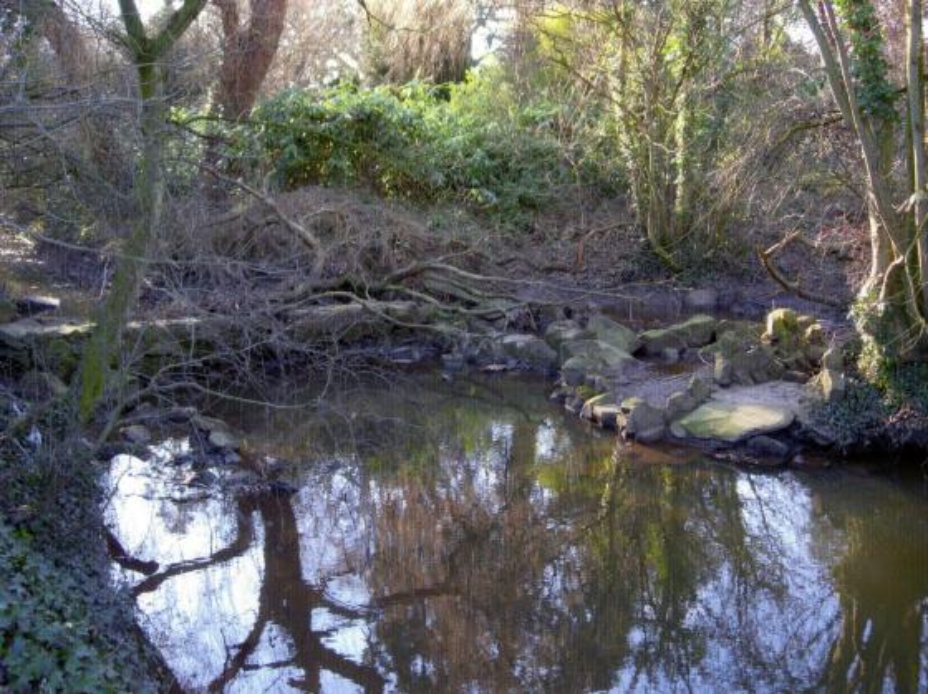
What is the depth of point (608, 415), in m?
11.430
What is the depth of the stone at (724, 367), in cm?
1178.1
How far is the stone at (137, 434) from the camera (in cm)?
987.5
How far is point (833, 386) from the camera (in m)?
10.281
